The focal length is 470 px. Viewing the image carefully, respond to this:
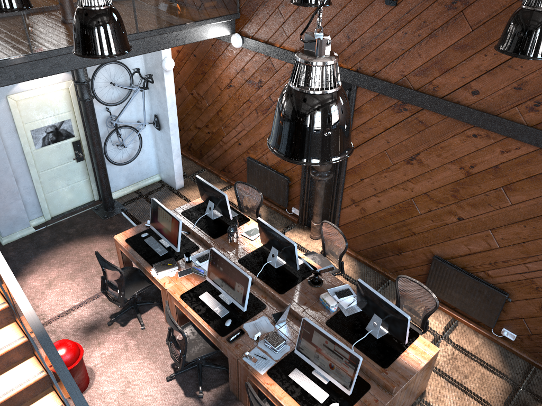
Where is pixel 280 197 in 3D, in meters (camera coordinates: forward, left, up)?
(8.15, -0.16, 0.10)

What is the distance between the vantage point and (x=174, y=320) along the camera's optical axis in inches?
195

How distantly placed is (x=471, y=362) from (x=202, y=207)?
425 cm

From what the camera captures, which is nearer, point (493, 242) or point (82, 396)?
point (82, 396)

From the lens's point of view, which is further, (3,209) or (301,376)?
(3,209)

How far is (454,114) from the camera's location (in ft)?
17.5

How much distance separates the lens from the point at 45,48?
17.8 ft

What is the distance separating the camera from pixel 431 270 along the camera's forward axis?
6402 mm

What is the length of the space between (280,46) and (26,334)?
16.3ft

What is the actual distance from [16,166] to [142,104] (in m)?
2.26

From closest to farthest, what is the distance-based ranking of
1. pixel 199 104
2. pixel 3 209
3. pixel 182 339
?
pixel 182 339, pixel 3 209, pixel 199 104

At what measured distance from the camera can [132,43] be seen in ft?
20.6

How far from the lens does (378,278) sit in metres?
7.08

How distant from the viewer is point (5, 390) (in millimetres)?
3926

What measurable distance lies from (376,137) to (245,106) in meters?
2.63

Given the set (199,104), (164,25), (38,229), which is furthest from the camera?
(199,104)

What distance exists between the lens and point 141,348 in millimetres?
5920

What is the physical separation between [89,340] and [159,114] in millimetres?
4033

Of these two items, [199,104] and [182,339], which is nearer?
[182,339]

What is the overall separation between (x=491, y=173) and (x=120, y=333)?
4.96 m

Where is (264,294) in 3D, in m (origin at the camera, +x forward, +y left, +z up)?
(5.74, 0.08, -1.12)

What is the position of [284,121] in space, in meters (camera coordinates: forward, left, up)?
(2.26, -0.07, 0.39)

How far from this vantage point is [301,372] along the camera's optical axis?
4.84 m
